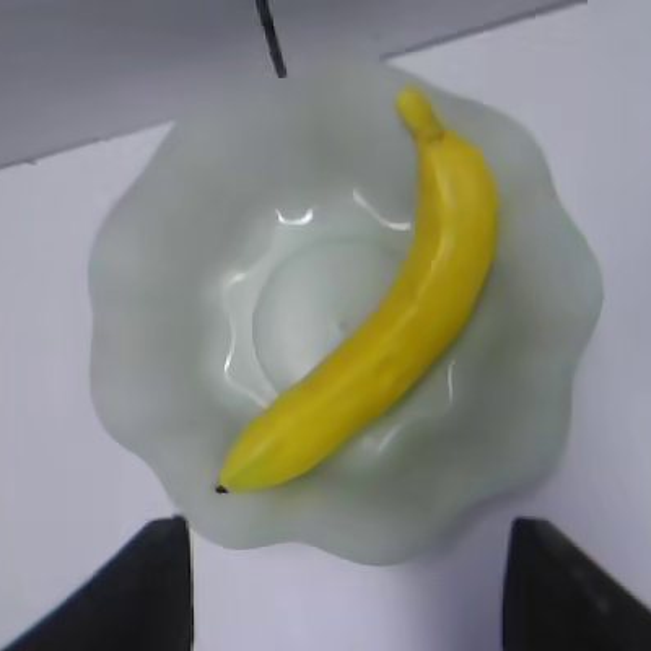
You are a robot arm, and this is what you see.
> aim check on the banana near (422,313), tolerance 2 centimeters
no
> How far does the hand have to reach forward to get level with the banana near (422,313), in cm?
22.4
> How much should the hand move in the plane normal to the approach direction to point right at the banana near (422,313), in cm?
3.7 to the right / 3.0 down
